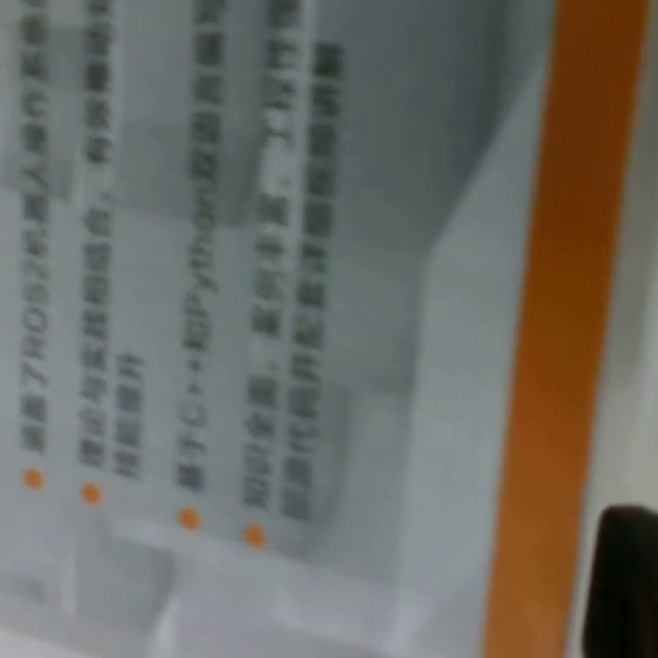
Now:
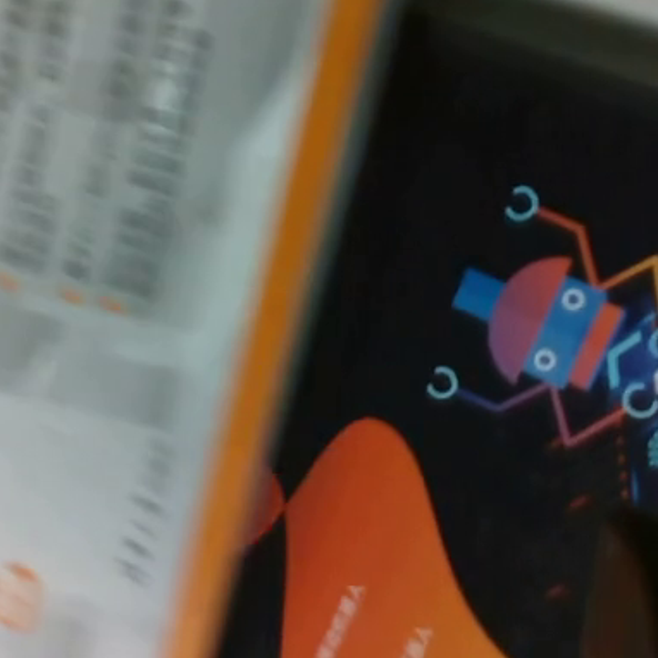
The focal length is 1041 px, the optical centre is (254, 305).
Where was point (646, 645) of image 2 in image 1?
on the gripper
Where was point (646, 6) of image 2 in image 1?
out of view
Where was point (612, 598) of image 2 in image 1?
on the gripper
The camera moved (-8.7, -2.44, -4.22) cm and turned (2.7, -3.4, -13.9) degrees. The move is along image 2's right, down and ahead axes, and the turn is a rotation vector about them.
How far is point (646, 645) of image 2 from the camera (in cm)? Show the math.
Match in image 1: it moves with the camera, so can't triangulate
Estimated depth ≈ 9.4 cm
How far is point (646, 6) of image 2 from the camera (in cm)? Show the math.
Match in image 1: out of view, so can't triangulate
Estimated depth ≈ 20.7 cm
